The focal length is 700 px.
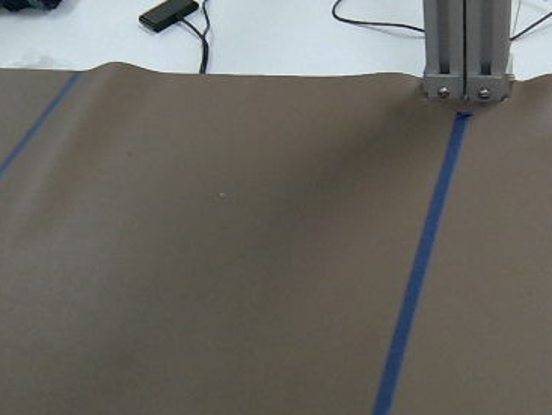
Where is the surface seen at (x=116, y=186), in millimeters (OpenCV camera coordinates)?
(-133, -17, 597)

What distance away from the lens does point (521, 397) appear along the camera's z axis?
1.262ft

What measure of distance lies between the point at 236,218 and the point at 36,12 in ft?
2.344

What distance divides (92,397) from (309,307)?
15.4 cm

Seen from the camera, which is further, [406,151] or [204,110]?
[204,110]

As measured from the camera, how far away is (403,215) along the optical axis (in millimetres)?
501

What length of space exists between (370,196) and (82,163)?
266 millimetres

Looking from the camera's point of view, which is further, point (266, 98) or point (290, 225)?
point (266, 98)

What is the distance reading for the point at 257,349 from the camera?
0.450 meters

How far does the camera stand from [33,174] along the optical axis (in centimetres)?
63.5

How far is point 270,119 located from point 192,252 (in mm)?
153

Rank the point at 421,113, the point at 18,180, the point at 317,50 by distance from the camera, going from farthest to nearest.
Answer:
the point at 317,50 → the point at 18,180 → the point at 421,113

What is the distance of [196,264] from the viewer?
0.514 m

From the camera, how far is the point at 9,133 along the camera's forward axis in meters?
0.687

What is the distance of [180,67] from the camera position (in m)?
0.906

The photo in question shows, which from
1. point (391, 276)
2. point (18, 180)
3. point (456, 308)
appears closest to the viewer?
point (456, 308)

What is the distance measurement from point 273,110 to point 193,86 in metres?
0.096

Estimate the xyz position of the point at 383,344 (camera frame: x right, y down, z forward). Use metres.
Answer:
(0.068, 0.086, 0.430)

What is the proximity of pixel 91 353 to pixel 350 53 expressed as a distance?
512 millimetres

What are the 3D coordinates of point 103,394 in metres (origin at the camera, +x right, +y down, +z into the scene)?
(-0.112, 0.122, 0.453)

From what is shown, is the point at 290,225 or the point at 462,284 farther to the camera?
the point at 290,225

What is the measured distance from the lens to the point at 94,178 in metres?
0.611

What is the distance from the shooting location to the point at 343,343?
437mm
